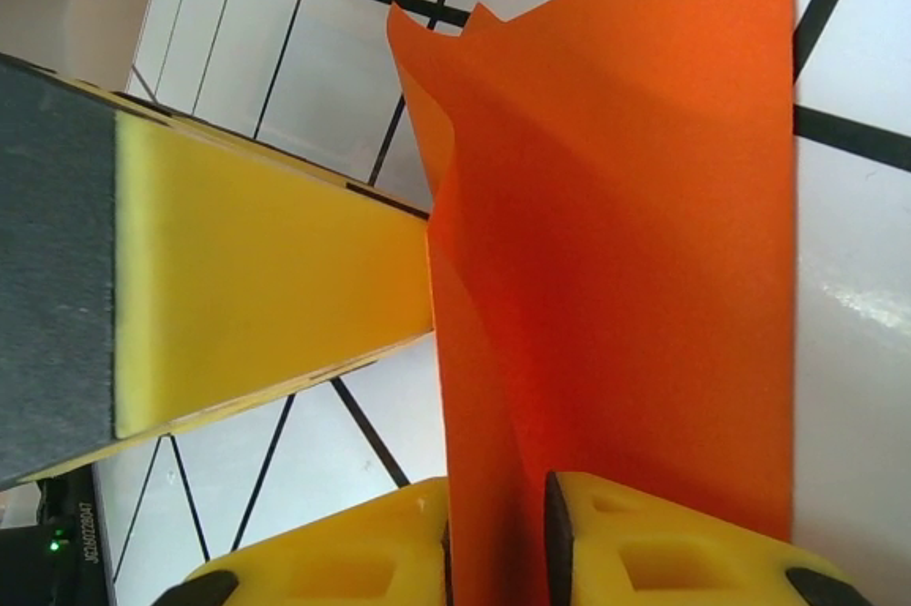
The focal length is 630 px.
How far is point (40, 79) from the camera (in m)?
0.07
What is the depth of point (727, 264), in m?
0.09
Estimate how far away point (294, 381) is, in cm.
7.8
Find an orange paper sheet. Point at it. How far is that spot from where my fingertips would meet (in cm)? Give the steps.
Where the fingertips would meet: pixel (509, 506), depth ~ 9.3 cm
Orange paper sheet: pixel (607, 142), depth ~ 10.9 cm
Forward = object depth - fingertip depth = 10.9 - 9.3 = 1.6 cm
Right of the fingertips ~ 1.7 cm
Down from the fingertips ~ -5.8 cm
Distance = sqrt(forward**2 + right**2 + down**2) = sqrt(1.6**2 + 1.7**2 + (-5.8)**2) = 6.3 cm
